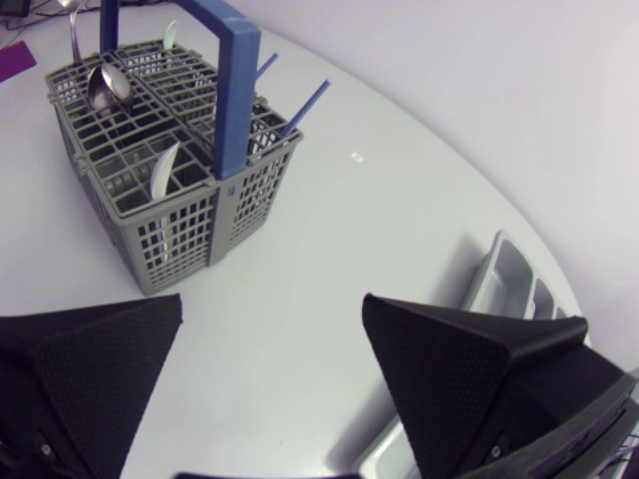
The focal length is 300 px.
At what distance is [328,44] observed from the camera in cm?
61.2

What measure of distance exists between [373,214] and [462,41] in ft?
1.379

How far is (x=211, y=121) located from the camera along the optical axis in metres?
0.194

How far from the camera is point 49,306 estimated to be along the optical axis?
0.584 ft

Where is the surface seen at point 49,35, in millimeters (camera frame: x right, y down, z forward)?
(-648, -513, 387)

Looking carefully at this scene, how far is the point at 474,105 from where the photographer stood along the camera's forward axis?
1.699 feet

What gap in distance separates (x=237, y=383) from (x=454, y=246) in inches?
13.17

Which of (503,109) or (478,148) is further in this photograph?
(478,148)

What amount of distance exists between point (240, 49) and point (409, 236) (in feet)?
1.045

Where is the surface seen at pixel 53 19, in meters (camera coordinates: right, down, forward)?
(-0.753, -0.655, 0.438)

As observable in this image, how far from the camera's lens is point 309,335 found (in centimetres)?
26.1

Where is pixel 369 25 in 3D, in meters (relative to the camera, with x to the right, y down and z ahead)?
(0.126, -0.457, 0.533)

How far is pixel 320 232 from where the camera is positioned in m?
0.330

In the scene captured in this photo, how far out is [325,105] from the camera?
493mm

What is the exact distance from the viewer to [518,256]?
0.368 metres

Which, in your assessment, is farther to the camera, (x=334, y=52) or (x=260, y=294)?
(x=334, y=52)

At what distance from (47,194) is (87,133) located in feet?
0.512

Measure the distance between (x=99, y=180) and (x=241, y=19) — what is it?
4.59 inches

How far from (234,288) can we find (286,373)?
0.088m

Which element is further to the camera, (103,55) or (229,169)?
(103,55)

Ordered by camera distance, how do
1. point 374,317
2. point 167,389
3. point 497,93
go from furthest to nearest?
point 497,93
point 167,389
point 374,317

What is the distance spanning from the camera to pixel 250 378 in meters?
0.223

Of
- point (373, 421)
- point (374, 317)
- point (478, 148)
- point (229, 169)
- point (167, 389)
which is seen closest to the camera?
point (374, 317)
